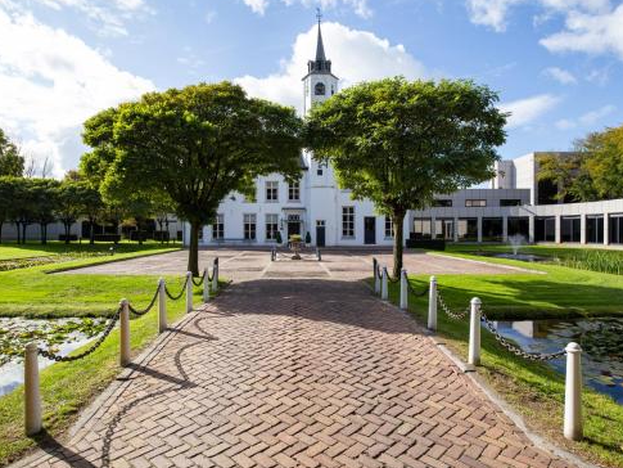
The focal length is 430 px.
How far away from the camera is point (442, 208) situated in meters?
50.8

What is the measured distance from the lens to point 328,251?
32.0 metres

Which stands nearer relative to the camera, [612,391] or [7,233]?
[612,391]

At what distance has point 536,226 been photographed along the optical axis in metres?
47.7

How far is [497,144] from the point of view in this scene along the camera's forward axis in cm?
1368

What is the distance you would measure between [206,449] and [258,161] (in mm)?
11121

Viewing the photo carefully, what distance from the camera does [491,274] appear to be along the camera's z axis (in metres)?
17.0

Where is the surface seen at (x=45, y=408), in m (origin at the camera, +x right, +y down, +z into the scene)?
(-2.91, 1.90, 4.66)

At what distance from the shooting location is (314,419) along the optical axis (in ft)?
14.5

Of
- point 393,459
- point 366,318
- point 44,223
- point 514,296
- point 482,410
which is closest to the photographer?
point 393,459

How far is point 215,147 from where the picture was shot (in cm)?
1298

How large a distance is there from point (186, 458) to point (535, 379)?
456 cm

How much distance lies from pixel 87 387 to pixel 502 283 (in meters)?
13.3

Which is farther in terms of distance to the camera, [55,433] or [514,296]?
[514,296]

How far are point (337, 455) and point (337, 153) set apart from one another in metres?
12.1

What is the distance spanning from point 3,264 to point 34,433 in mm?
21846

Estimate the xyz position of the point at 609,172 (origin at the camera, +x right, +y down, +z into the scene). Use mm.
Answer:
(30110, -6178, 44734)

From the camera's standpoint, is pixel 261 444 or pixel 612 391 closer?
pixel 261 444

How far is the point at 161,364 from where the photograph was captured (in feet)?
20.0

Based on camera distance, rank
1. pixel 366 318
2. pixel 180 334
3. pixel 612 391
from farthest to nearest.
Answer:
pixel 366 318, pixel 180 334, pixel 612 391

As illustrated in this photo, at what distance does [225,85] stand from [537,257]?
2182cm

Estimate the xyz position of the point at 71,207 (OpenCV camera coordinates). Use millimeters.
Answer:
(-21790, -2400, 38850)

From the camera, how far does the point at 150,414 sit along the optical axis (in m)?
4.52
